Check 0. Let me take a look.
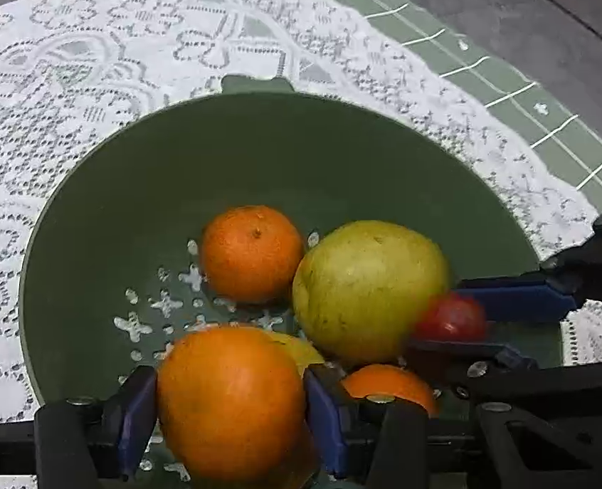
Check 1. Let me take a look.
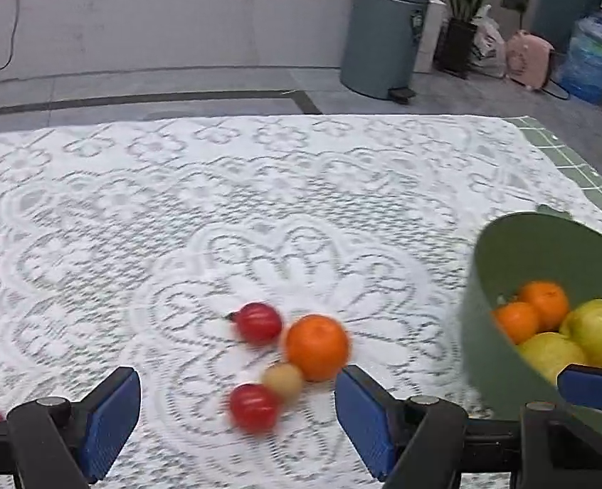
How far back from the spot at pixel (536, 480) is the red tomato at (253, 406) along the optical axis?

9.0 inches

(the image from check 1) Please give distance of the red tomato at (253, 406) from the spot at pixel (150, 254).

6.8 inches

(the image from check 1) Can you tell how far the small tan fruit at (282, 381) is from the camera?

12.5 inches

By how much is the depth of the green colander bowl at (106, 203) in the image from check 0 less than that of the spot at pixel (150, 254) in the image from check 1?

8.2 inches

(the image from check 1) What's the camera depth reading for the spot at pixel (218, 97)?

62.7 inches

